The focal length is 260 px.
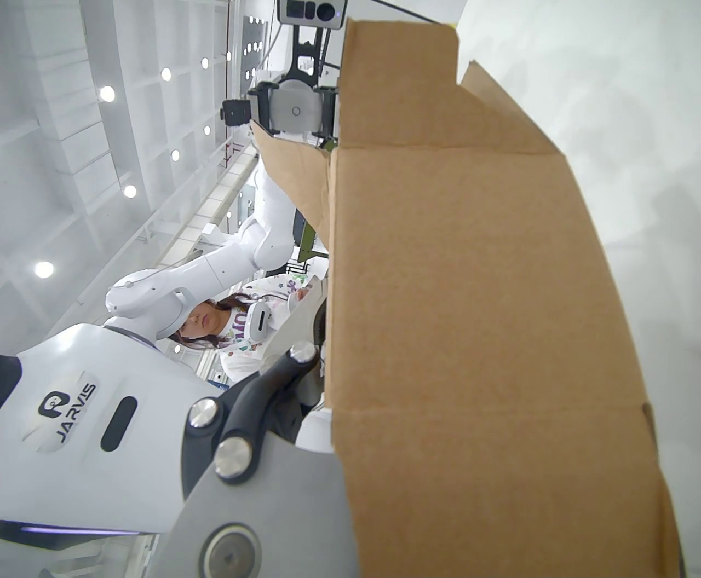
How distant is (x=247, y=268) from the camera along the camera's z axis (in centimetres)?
58.4

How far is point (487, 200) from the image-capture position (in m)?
0.08

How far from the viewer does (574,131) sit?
0.20 m

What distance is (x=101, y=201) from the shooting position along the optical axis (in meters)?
4.07

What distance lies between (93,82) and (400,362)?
6.07 meters

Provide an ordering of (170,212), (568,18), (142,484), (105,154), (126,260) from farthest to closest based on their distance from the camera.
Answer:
(170,212) → (126,260) → (105,154) → (142,484) → (568,18)

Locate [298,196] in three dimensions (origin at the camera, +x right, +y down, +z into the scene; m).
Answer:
(-0.023, -0.039, 0.130)

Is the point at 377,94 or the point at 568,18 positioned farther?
the point at 568,18

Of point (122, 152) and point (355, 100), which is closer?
point (355, 100)

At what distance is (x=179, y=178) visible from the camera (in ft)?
18.72

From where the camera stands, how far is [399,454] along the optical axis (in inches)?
1.98

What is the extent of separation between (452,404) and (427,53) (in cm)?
10.6

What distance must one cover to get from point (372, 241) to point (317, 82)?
34.5cm

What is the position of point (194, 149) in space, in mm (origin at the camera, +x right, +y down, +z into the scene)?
(-3505, -2896, 5894)

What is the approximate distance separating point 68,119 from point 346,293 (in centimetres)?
575.0

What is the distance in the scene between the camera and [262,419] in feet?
0.21

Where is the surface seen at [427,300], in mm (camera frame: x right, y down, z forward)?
(20, 7, 65)

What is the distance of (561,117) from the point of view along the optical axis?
8.35 inches

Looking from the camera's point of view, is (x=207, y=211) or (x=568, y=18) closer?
(x=568, y=18)

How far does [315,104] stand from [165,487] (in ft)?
1.72

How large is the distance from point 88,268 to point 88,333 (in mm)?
5209

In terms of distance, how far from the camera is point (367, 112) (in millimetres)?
84

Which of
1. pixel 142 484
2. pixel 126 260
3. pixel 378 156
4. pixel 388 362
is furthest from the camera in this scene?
pixel 126 260
